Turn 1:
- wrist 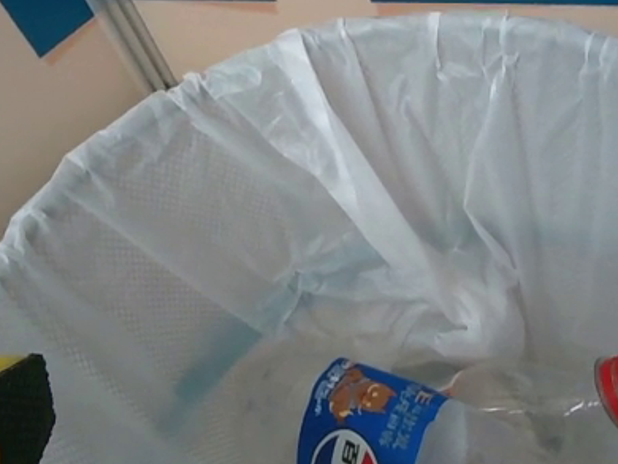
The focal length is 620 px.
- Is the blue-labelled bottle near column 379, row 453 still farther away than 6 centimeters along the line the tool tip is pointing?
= Yep.
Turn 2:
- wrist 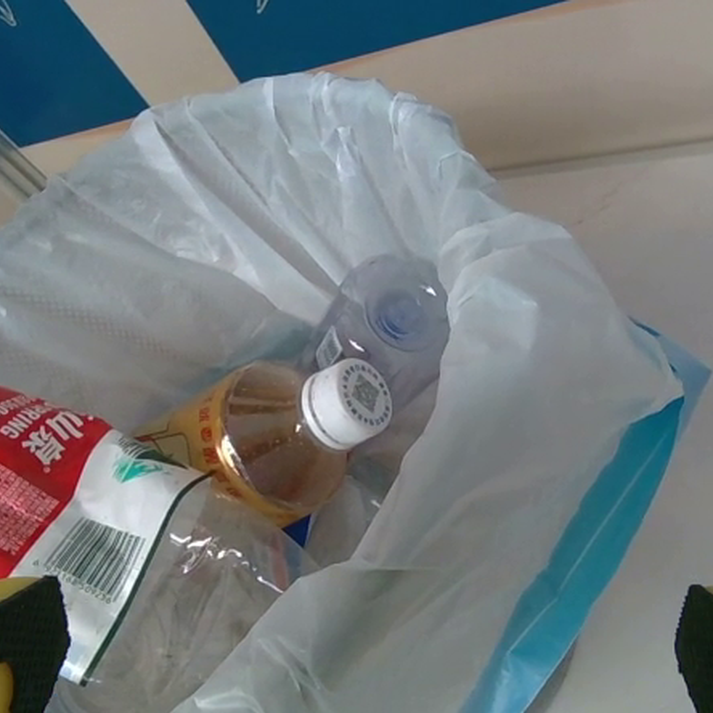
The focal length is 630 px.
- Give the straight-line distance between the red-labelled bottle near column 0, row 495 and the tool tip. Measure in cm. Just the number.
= 16.7
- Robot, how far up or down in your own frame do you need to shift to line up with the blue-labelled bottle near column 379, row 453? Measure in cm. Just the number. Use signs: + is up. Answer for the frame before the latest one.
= -15.7
